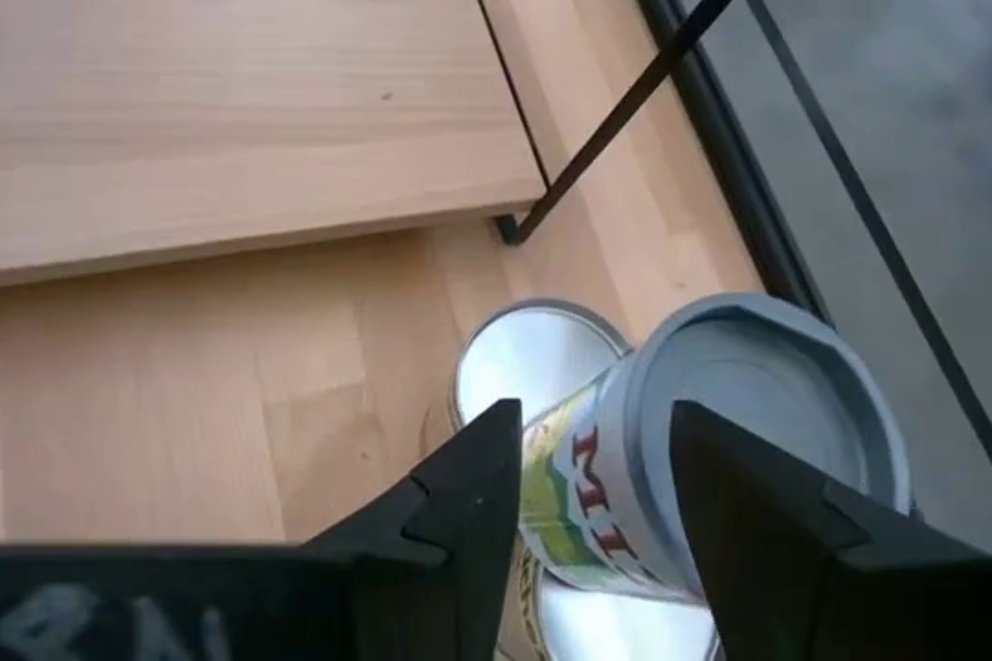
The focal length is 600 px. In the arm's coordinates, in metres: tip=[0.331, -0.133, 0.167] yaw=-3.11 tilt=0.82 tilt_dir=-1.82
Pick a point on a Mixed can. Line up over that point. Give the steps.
Mixed can: at (763, 414)
Where the gripper would land: (598, 432)
Offset right in the image ≈ 0.036 m
Offset up in the image ≈ 0.006 m
Image right, in the arm's axes = (cos(yaw), sin(yaw)) = (cos(-3.11), sin(-3.11)) = (-1.000, -0.032)
Image up, in the arm's axes = (-sin(yaw), cos(yaw)) = (0.032, -1.000)
Move = offset right × image right + offset up × image up = 0.036 × (-1.000, -0.032) + 0.006 × (0.032, -1.000) = (-0.036, -0.007) m
Goal = tip + move = (0.331, -0.133) + (-0.036, -0.007) = (0.295, -0.140) m
Length of the move = √((-0.036)² + (-0.007)²) = 0.037 m
Already lined up (within 0.02 m)? 0.037 ≥ 0.02, so no
